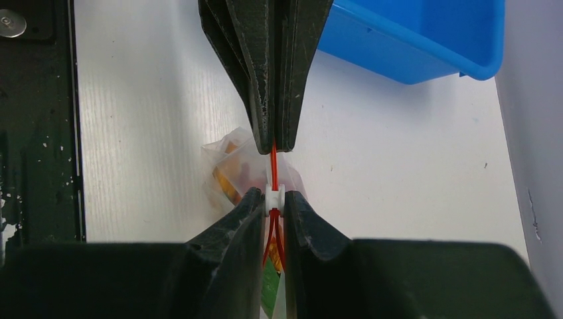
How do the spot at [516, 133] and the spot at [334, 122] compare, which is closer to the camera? The spot at [334, 122].
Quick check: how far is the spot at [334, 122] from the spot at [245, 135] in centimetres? About 13.5 centimetres.
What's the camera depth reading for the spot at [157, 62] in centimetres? About 34.0 centimetres.
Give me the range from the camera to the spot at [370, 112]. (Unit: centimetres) About 44.1 centimetres.
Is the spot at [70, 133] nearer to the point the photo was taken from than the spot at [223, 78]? Yes.
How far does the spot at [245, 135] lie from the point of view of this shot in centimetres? About 36.5 centimetres.
